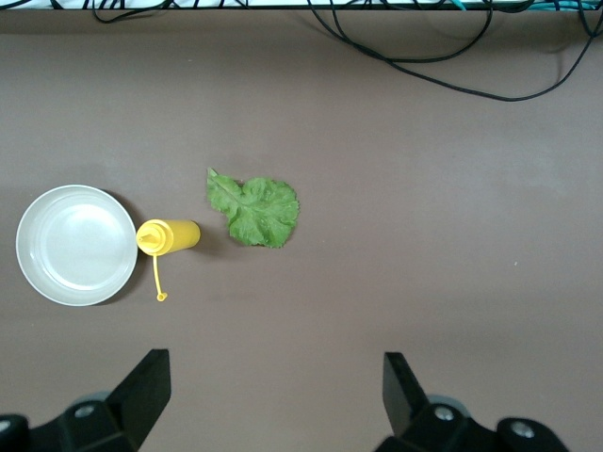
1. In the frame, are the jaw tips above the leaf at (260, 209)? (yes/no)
No
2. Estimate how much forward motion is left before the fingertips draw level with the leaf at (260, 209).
Roughly 443 mm
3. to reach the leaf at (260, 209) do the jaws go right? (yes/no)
No
